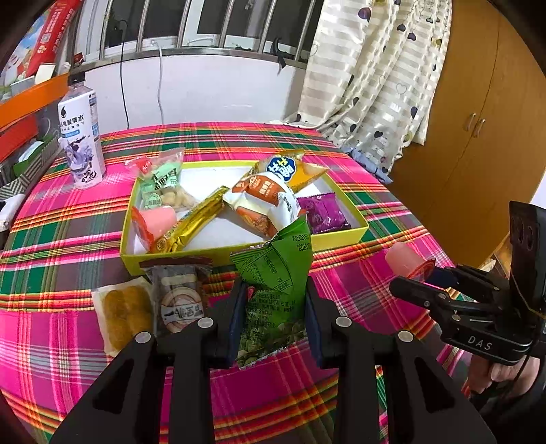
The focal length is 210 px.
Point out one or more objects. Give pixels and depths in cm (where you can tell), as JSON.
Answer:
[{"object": "table", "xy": [376, 191], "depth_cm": 40.4}, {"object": "yellow box", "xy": [225, 257]}]

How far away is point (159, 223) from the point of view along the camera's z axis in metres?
0.18

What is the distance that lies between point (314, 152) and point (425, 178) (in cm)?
75.1

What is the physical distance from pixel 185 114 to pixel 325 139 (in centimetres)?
48.2

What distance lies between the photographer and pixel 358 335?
0.220 feet

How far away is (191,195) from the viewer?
244mm

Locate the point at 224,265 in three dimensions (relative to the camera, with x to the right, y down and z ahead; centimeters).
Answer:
(-4.8, 3.7, 20.4)

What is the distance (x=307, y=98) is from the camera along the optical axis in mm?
589

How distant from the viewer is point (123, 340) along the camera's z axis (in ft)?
0.38

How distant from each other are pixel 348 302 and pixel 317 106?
0.62 metres

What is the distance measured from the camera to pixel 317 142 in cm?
54.1

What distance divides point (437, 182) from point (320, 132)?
62.8cm

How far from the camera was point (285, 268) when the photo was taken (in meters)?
0.10

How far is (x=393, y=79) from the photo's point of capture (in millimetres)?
616

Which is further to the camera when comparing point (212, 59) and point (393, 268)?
point (212, 59)

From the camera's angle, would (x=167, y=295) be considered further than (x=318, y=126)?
No

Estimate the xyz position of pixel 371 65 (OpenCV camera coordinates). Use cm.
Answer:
(36.5, -60.0, 52.5)

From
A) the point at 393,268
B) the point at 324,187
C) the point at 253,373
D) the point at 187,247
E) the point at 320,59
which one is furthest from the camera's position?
the point at 320,59
